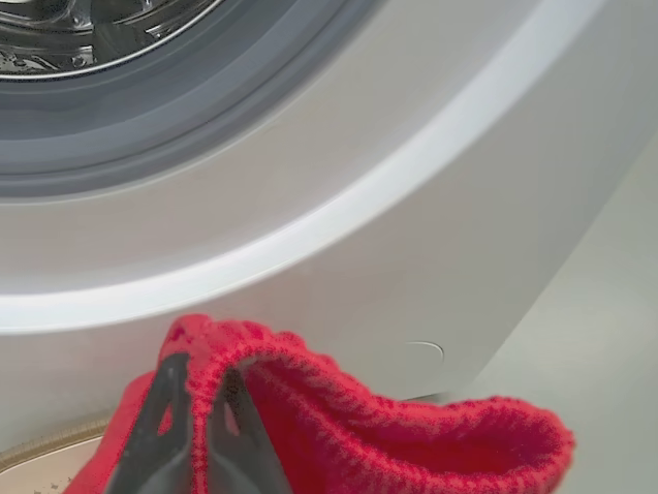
depth check: pixel (406, 149) beyond pixel (6, 436)? Answer yes or no. No
Depth of pixel (550, 306) from the viewer? It's about 0.575 metres away.
What's the as-the-crow-flies distance from pixel (550, 306) to pixel (6, 436)? Approximately 0.524 metres.
What's the distance to pixel (2, 365) from the camera position? Estimated at 0.234 metres.
Figure out whether pixel (175, 243) or pixel (629, 229) is nearer the camera. Pixel (175, 243) is closer.
If you measured straight from pixel (2, 365) to pixel (143, 68) with a ruler, what would you get? Roughly 0.170 metres in a straight line.
What is the distance between the camera and pixel (143, 68)? Its depth is about 0.205 metres.
Please compute the straight-line distance between pixel (175, 243) and pixel (629, 229). Around 0.613 metres.
